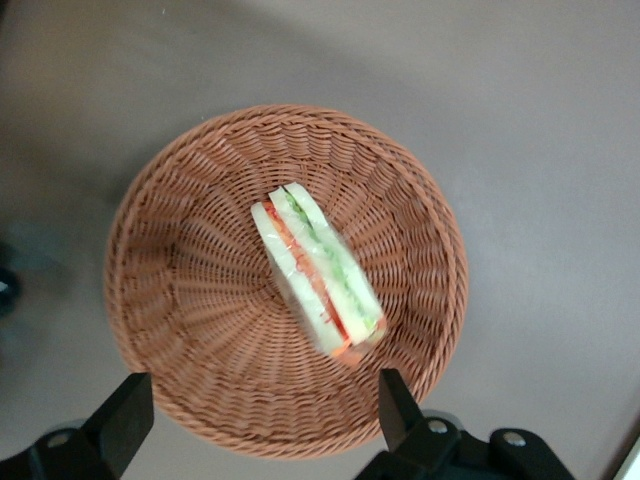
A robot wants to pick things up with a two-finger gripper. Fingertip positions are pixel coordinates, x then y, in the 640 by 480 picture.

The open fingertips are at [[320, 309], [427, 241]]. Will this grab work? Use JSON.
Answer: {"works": false, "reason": "finger_hits_object"}

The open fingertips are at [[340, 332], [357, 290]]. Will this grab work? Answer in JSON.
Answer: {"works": false, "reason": "too_narrow"}

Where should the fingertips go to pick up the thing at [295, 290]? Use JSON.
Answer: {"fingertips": [[326, 362], [372, 258]]}

